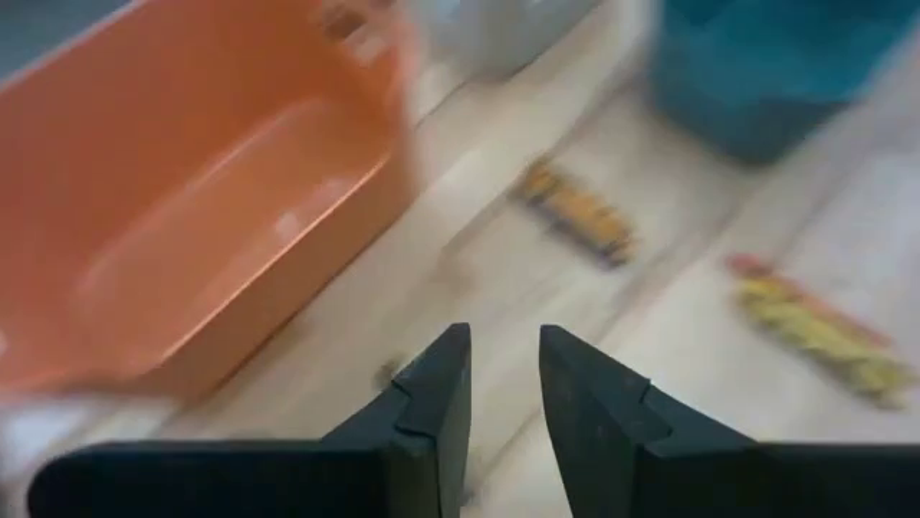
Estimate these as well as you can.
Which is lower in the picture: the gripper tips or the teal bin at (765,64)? the gripper tips
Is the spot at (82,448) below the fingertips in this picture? yes
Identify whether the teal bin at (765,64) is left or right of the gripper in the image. right
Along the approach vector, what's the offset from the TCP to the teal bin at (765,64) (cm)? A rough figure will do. 30
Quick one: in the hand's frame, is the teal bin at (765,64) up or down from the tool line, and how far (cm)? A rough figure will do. 8 up
